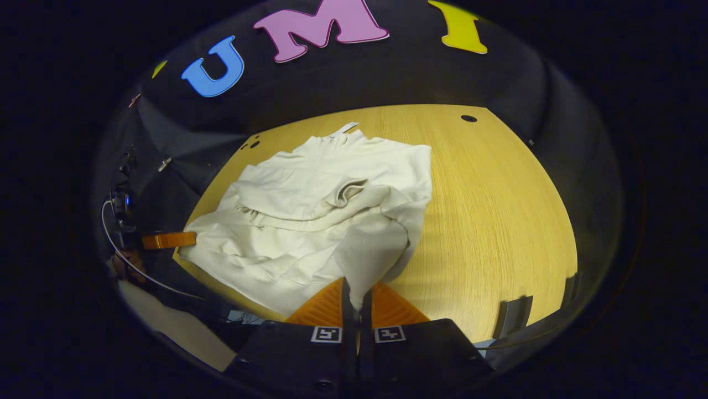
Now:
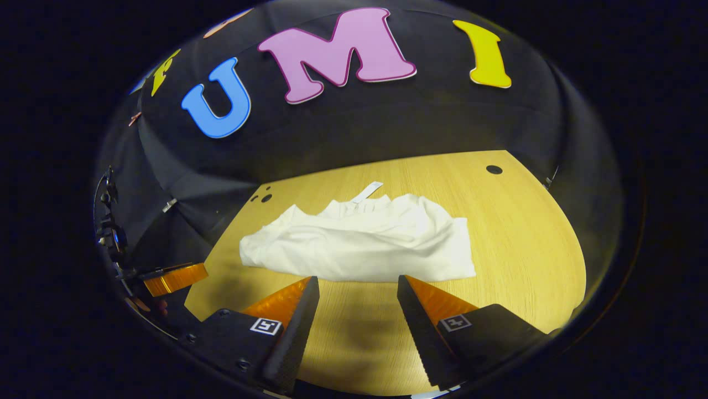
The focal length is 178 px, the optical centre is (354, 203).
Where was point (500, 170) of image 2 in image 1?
[475, 120]
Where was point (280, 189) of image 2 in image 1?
[267, 137]
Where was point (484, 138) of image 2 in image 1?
[462, 94]
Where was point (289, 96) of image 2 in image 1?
[277, 57]
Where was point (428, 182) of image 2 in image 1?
[401, 124]
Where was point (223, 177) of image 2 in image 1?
[216, 132]
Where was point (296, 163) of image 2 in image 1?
[282, 113]
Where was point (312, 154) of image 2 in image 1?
[297, 103]
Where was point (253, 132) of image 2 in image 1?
[244, 88]
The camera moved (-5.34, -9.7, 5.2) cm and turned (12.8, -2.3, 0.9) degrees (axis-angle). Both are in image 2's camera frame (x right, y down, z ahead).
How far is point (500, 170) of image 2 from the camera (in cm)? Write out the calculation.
Match in image 1: (475, 120)
Lens distortion: too large to triangulate
Depth ≈ 42.8 cm
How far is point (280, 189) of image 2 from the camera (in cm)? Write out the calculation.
Match in image 1: (267, 137)
Lens distortion: too large to triangulate
Depth ≈ 71.8 cm
